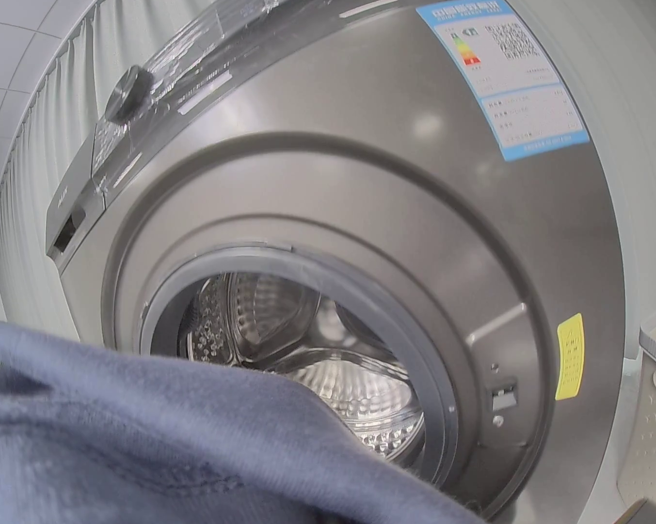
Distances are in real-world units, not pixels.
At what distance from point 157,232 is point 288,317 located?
0.332 m

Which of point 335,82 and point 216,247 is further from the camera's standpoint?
point 216,247

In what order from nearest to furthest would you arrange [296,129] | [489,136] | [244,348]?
[489,136]
[296,129]
[244,348]

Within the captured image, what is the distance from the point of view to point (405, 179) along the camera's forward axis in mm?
142

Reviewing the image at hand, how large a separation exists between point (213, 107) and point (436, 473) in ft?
1.053

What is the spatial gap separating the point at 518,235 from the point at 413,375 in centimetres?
10.5

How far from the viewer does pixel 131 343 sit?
0.230m

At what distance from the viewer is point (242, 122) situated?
0.158 m

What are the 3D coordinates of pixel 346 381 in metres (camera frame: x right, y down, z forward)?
(0.042, 0.239, 0.473)

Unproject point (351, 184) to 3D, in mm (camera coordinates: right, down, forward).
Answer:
(14, -47, 152)

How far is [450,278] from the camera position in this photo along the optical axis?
14.4 cm

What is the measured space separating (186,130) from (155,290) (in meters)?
0.144

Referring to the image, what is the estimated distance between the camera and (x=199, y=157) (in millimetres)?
171

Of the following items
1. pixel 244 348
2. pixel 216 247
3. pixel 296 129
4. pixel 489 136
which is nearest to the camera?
pixel 489 136

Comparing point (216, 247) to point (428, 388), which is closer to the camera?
point (428, 388)

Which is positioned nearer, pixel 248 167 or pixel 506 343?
pixel 506 343

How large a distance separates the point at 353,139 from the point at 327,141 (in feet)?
0.051

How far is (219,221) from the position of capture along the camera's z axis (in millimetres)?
182

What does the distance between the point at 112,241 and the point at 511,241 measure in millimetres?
331

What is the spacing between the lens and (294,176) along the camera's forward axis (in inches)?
6.34

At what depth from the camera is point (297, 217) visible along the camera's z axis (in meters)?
0.167

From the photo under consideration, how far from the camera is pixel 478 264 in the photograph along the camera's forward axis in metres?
0.138

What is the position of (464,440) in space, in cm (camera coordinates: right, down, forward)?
(10.4, 12.4, 14.5)
